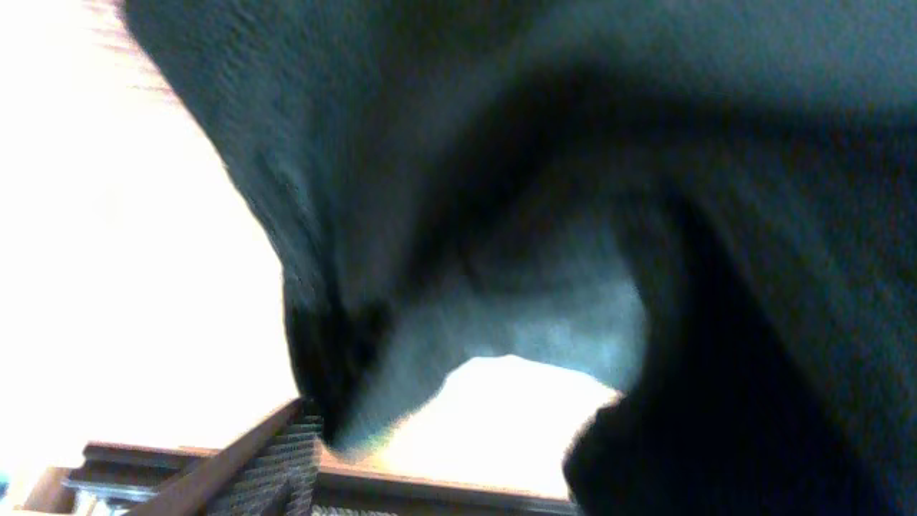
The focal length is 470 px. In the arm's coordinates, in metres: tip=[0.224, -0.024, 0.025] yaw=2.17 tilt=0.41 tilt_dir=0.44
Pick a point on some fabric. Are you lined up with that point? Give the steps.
Fabric: at (581, 185)
Going straight down, the gripper lands at: (462, 341)
Offset right in the image ≈ 0.020 m
Offset up in the image ≈ 0.042 m
Image right, in the arm's axes = (cos(yaw), sin(yaw)) = (cos(2.17), sin(2.17)) = (-0.564, 0.826)
Image up, in the arm's axes = (-sin(yaw), cos(yaw)) = (-0.826, -0.564)
Move = offset right × image right + offset up × image up = 0.020 × (-0.564, 0.826) + 0.042 × (-0.826, -0.564) = (-0.046, -0.007) m
Goal = tip + move = (0.224, -0.024) + (-0.046, -0.007) = (0.178, -0.031) m
Distance to move = √((-0.046)² + (-0.007)²) = 0.047 m
Lined up (within 0.02 m)? 0.047 ≥ 0.02, so no
